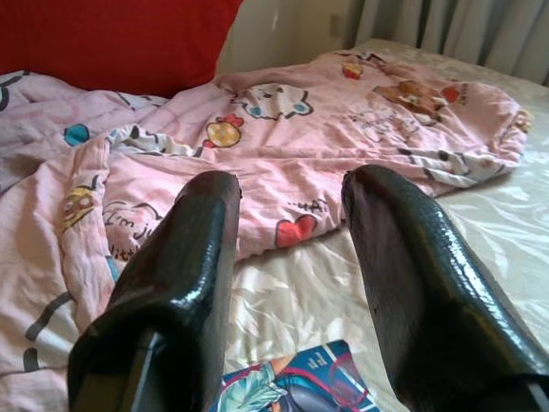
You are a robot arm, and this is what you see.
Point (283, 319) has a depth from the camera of 46.4 cm.
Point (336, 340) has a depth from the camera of 45.1 cm.
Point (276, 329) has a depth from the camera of 45.3 cm.
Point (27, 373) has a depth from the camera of 34.6 cm.
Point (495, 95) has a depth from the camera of 91.1 cm.
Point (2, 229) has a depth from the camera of 44.2 cm.
